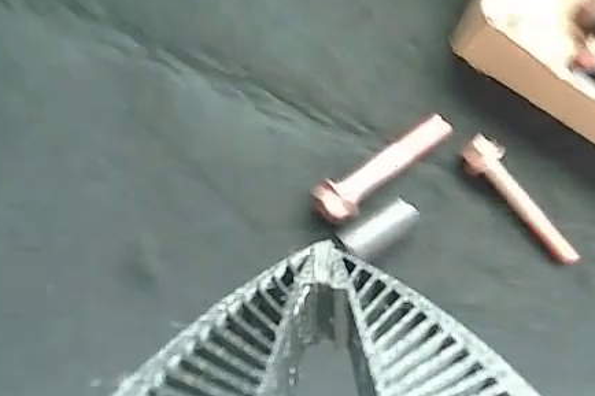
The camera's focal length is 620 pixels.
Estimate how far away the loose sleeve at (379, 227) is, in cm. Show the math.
Real size ≈ 1.6 cm
Opposite edges: (372, 214), (390, 246)
Size in pixels = √((390 − 372)² + (246 − 214)²) = 37 px
Distance = focal length × real size ÷ size in pixels = 620 × 1.6 ÷ 37 = 26.8 cm
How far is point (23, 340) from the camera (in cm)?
23.4
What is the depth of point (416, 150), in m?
0.27
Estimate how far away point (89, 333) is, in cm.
24.0
